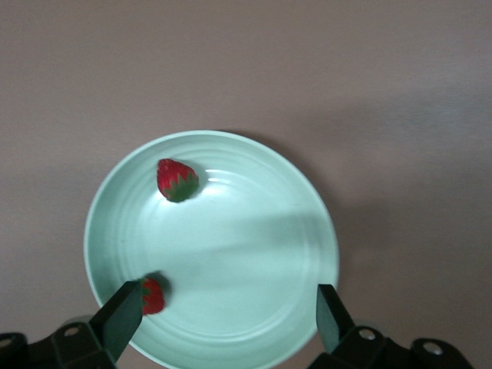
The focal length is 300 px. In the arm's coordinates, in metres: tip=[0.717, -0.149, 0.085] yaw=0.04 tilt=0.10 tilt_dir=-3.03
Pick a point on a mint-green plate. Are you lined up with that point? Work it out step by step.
Mint-green plate: pixel (244, 251)
Where the gripper would land: (246, 253)
Error right in the picture ≈ -0.002 m
Error up in the picture ≈ 0.002 m
Picture right, in the arm's axes = (cos(yaw), sin(yaw)) = (cos(0.04), sin(0.04)) = (0.999, 0.040)
Picture up, in the arm's axes = (-sin(yaw), cos(yaw)) = (-0.040, 0.999)
Move = error right · picture right + error up · picture up = -0.002 · (0.999, 0.040) + 0.002 · (-0.040, 0.999) = (-0.002, 0.002) m
Goal = tip + move = (0.717, -0.149) + (-0.002, 0.002) = (0.715, -0.147) m
Length of the move = √((-0.002)² + 0.002²) = 0.003 m
Lined up (within 0.02 m)? 0.003 < 0.02, so yes
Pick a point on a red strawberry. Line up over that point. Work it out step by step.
Red strawberry: pixel (177, 178)
Where the gripper would land: (246, 253)
Error right in the picture ≈ -0.046 m
Error up in the picture ≈ 0.065 m
Picture right, in the arm's axes = (cos(yaw), sin(yaw)) = (cos(0.04), sin(0.04)) = (0.999, 0.040)
Picture up, in the arm's axes = (-sin(yaw), cos(yaw)) = (-0.040, 0.999)
Move = error right · picture right + error up · picture up = -0.046 · (0.999, 0.040) + 0.065 · (-0.040, 0.999) = (-0.049, 0.063) m
Goal = tip + move = (0.717, -0.149) + (-0.049, 0.063) = (0.668, -0.086) m
Length of the move = √((-0.049)² + 0.063²) = 0.080 m
Already lined up (within 0.02 m)? 0.080 ≥ 0.02, so no
